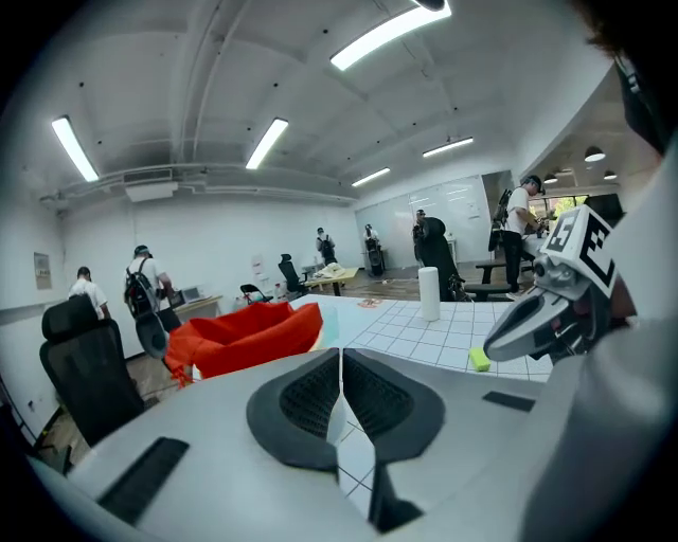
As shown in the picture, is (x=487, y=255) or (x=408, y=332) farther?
(x=487, y=255)

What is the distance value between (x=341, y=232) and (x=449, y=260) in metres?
4.600

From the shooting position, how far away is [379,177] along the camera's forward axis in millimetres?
4896

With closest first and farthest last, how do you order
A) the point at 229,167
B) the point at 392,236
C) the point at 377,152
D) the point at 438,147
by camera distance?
the point at 229,167 < the point at 438,147 < the point at 377,152 < the point at 392,236

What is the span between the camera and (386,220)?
5091 millimetres

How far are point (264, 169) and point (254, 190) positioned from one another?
51.5cm

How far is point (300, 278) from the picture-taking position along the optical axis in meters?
4.171

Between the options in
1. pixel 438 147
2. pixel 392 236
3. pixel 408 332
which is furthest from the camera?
pixel 392 236

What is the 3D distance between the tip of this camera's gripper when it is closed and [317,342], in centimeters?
8.8

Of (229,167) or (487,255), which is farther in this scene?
(487,255)

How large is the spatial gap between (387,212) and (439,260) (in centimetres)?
453.1

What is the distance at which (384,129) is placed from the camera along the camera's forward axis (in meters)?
3.033

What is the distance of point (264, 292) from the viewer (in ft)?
11.391

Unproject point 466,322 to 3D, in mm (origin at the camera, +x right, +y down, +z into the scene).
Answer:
(394, 160, 412)

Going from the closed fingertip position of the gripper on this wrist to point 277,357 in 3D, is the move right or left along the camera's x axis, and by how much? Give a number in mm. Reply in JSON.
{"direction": "left", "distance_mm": 71}

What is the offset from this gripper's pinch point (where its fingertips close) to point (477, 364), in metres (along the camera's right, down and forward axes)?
(0.275, 0.140, 0.133)

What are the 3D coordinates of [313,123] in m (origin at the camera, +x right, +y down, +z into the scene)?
(-0.564, -3.065, 2.585)

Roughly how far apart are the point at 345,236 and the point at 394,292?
308.6 centimetres

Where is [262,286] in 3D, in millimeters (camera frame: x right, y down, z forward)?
(-1799, 346, 3467)

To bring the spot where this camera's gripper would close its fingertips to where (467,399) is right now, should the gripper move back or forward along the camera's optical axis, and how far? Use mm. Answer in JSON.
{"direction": "back", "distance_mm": 70}

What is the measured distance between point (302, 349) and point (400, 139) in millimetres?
5117

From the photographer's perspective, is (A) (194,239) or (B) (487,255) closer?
(A) (194,239)

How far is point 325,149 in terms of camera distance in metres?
3.543

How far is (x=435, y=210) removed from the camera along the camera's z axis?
399.7 cm

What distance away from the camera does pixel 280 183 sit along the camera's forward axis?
140.16 inches

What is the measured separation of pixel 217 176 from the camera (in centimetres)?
253.9

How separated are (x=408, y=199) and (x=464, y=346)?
5.109 m
